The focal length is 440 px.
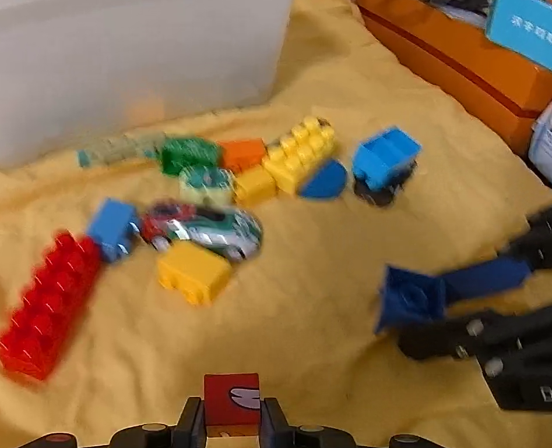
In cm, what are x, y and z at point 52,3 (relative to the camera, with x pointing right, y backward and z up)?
(-12.2, -20.5, 13.5)

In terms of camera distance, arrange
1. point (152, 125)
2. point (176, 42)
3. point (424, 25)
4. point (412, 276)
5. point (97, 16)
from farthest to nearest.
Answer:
point (424, 25), point (152, 125), point (176, 42), point (97, 16), point (412, 276)

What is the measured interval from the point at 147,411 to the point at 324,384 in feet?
0.249

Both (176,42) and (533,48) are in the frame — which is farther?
(533,48)

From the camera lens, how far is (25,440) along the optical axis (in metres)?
0.135

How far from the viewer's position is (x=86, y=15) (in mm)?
225

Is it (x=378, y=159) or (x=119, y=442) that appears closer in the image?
(x=119, y=442)

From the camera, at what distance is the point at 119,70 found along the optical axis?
10.64 inches

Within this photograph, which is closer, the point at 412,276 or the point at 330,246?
the point at 412,276

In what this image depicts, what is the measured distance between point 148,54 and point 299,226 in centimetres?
15.6

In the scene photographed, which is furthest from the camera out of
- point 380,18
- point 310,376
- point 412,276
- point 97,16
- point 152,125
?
point 380,18

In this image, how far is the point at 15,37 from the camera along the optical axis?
0.208 m

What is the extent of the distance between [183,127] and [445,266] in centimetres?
20.8

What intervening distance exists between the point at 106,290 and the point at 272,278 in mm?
83

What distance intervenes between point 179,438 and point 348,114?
0.300 metres

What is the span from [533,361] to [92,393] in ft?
0.554

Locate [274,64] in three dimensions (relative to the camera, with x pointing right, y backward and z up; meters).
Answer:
(0.002, -0.346, 0.134)

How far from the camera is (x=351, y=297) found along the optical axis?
0.215 m

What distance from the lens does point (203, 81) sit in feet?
1.039

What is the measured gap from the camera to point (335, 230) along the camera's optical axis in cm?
25.2

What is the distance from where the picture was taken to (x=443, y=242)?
0.837 ft

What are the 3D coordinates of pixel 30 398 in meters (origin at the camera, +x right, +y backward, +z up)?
(-0.103, -0.150, -0.070)

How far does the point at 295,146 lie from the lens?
25.7cm
